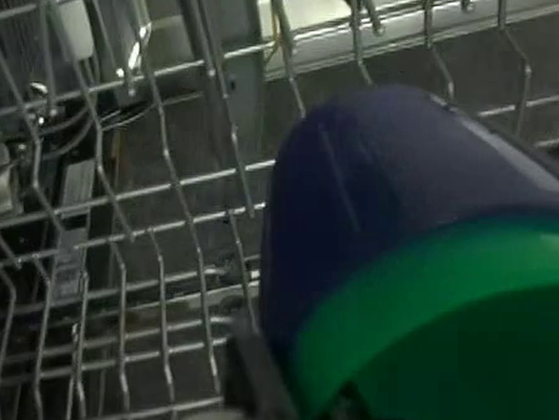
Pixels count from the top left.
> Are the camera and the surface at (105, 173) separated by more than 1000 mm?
no
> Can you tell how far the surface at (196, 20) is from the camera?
467 mm
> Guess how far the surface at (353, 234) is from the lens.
164 mm
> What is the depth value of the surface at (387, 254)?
153 mm
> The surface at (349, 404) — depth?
142 mm
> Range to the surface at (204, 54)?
478 mm
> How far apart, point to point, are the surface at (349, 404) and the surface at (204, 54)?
357 mm
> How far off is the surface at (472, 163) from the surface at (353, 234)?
25 mm
